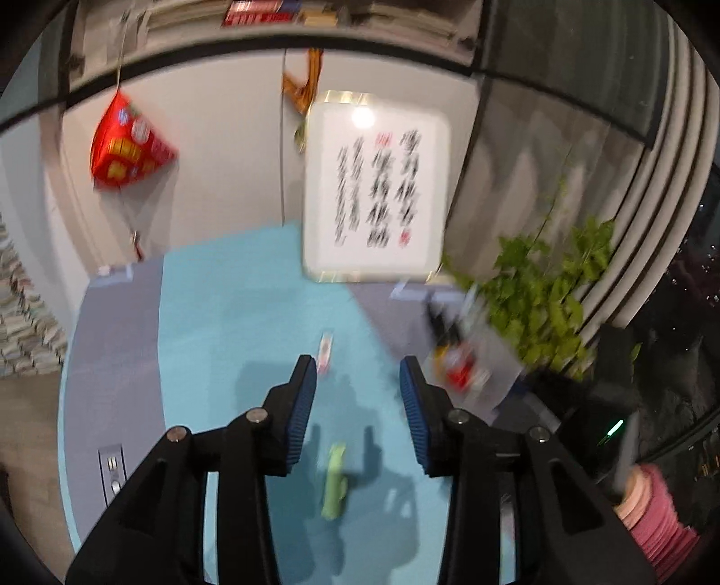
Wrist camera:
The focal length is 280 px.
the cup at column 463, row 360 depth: 15.6 centimetres
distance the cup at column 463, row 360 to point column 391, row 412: 12.2 centimetres
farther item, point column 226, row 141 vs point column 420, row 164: point column 226, row 141
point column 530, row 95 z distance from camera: 49.4 centimetres
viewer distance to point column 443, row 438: 7.2 centimetres
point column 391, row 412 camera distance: 24.8 centimetres
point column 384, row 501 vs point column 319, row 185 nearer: point column 384, row 501
